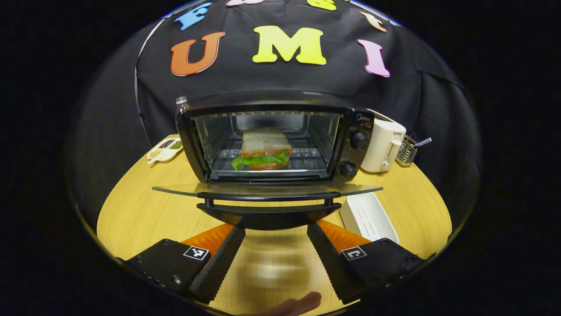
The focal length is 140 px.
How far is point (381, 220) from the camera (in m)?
0.174
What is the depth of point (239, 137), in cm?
39.5
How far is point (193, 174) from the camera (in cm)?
32.2
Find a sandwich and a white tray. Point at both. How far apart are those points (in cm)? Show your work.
Sandwich: pixel (265, 152), depth ≈ 25.5 cm
White tray: pixel (166, 154), depth ≈ 36.6 cm
Offset in the image plane ≈ 35.9 cm
Depth offset = 36.6 − 25.5 = 11.1 cm
Straight-line distance = √(offset in the image plane² + depth offset²) = √(35.9² + 11.1²) = 37.6 cm
